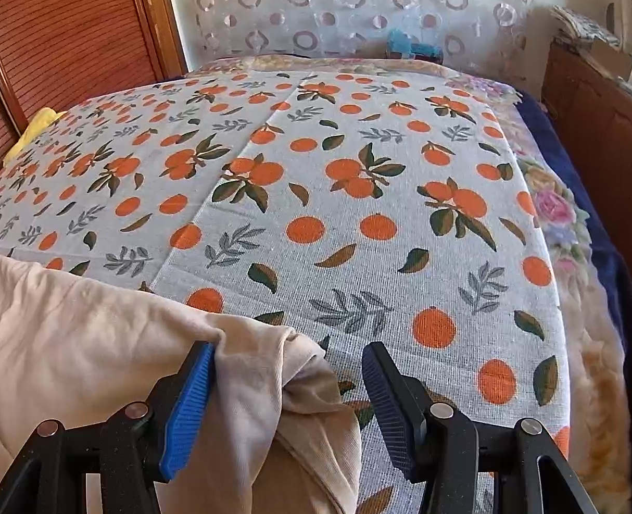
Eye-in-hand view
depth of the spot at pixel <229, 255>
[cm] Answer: 20.6
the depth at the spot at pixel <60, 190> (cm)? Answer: 28.6
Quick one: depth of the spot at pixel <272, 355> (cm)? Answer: 11.9
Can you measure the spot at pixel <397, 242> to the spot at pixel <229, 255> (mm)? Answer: 107
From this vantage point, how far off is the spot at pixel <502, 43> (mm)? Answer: 1401
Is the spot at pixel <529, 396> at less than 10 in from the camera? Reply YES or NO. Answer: YES
